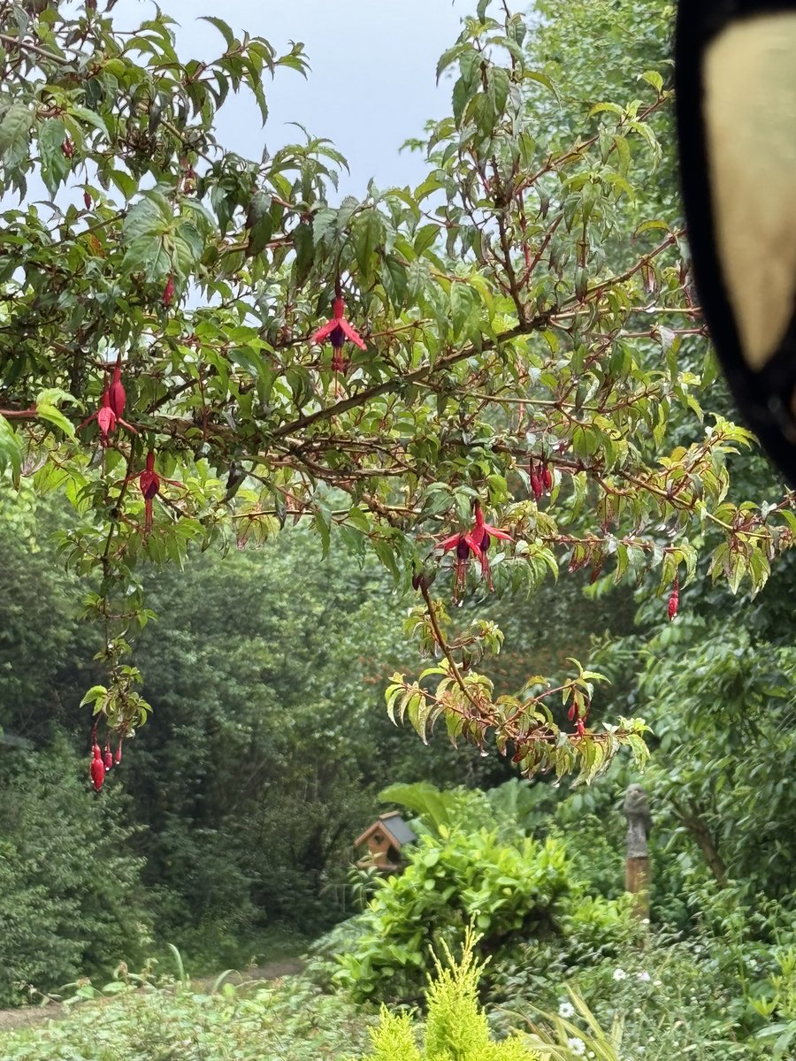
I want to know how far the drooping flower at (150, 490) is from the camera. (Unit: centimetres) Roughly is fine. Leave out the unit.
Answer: 106
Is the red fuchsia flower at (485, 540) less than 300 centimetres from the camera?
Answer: yes
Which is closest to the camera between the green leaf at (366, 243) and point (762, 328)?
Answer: point (762, 328)
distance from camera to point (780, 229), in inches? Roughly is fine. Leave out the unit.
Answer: 20
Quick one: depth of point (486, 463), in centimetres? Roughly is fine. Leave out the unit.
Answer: 116
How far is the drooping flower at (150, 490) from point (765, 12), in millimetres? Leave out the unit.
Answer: 634
